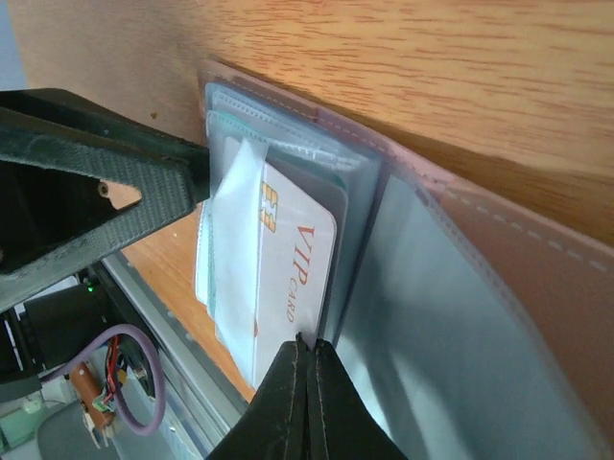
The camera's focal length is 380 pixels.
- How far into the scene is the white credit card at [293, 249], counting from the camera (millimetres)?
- 91 millimetres.
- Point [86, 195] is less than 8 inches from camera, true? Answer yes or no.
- Yes.
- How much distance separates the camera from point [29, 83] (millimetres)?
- 421 millimetres.
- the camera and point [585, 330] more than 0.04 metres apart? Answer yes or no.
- Yes.
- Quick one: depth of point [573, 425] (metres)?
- 0.067 metres.
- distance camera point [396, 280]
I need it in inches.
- 3.4 inches.
